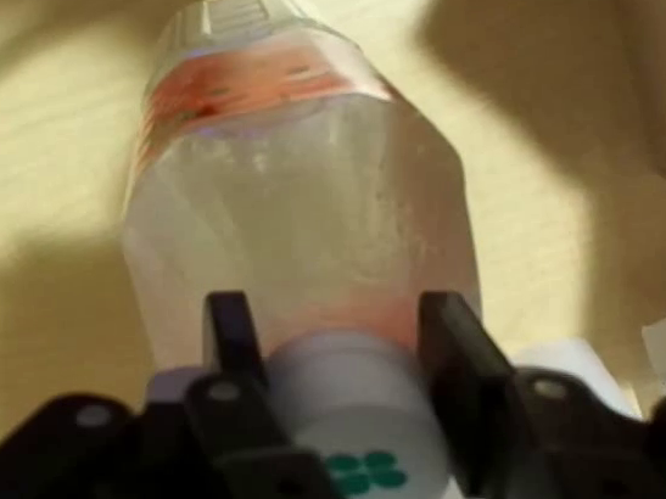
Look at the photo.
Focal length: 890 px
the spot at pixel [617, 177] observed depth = 54.1 centimeters
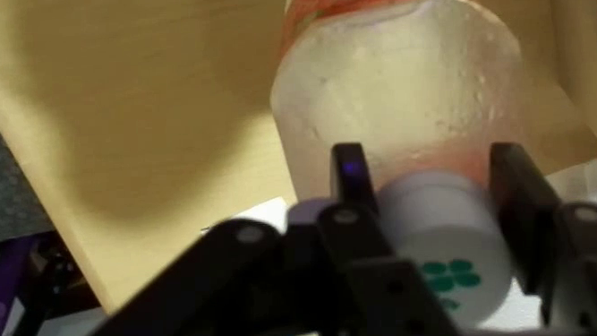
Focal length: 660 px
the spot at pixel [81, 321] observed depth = 160.9 centimeters
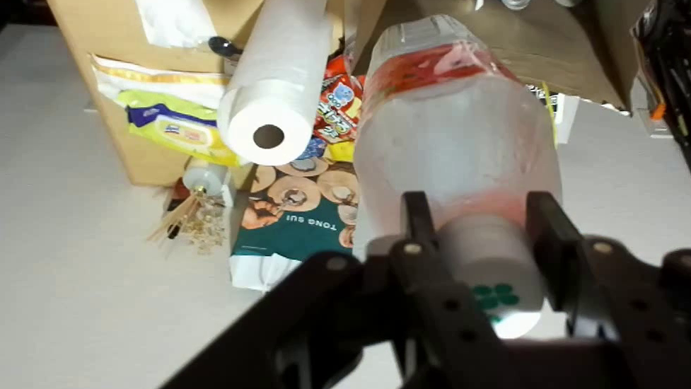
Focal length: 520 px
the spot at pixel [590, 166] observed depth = 124.6 centimeters
